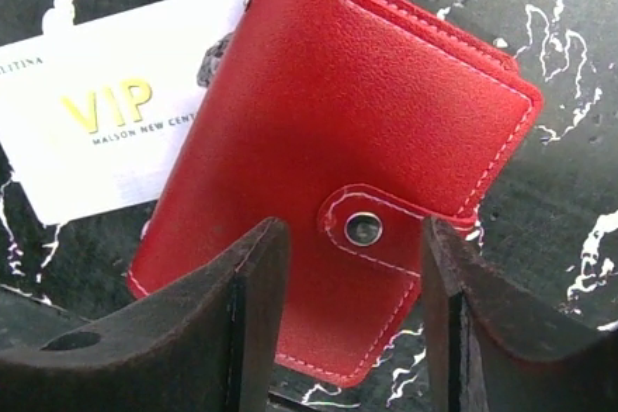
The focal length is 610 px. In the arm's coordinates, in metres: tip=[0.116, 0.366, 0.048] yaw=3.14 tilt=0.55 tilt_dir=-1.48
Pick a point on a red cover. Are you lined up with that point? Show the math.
Red cover: at (370, 111)
Spot straight below the gripper: (352, 217)
Error right in the image ≈ 0.004 m
Error up in the image ≈ 0.028 m
Image right, in the arm's axes = (cos(yaw), sin(yaw)) = (cos(3.14), sin(3.14)) = (-1.000, 0.002)
Image up, in the arm's axes = (-sin(yaw), cos(yaw)) = (-0.002, -1.000)
Move = error right × image right + error up × image up = 0.004 × (-1.000, 0.002) + 0.028 × (-0.002, -1.000) = (-0.004, -0.028) m
Goal = tip + move = (0.116, 0.366) + (-0.004, -0.028) = (0.112, 0.338) m
Length of the move = √((-0.004)² + (-0.028)²) = 0.028 m
Lined up (within 0.02 m)? 0.028 ≥ 0.02, so no
